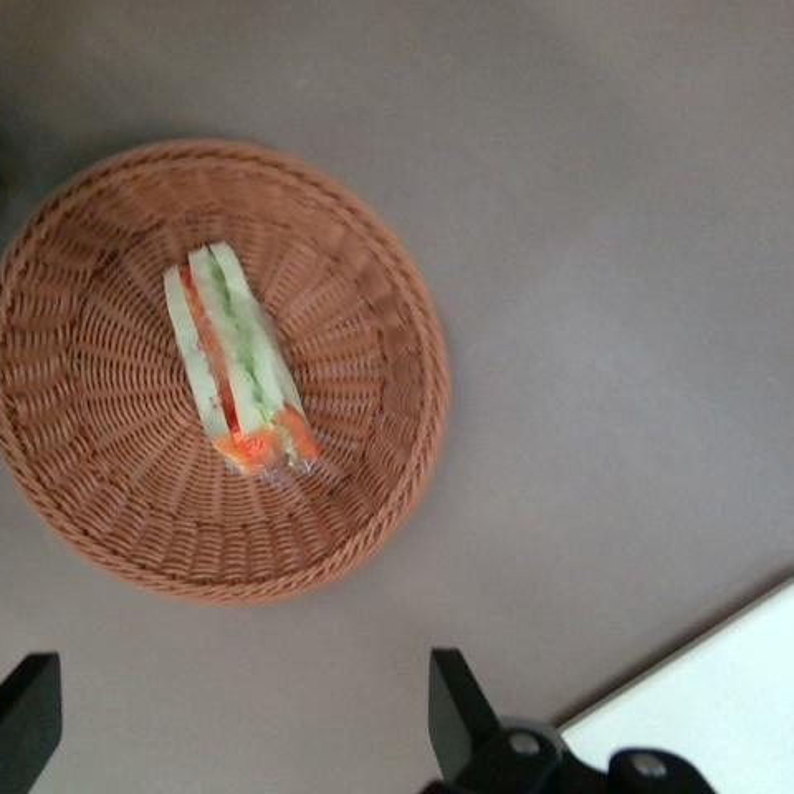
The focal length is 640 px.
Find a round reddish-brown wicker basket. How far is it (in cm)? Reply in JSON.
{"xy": [68, 331], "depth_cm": 42.8}
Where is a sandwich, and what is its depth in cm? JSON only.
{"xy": [235, 377], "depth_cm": 33.3}
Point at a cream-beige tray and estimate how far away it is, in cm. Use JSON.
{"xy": [753, 697], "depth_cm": 48.4}
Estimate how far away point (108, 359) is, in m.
0.43
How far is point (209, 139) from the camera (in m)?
0.41
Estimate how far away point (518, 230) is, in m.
0.41
